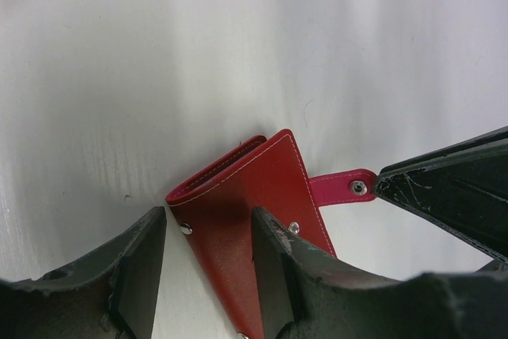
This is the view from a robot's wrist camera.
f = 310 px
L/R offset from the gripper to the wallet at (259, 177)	2.6 cm to the right
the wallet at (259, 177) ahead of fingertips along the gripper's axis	2.0 cm
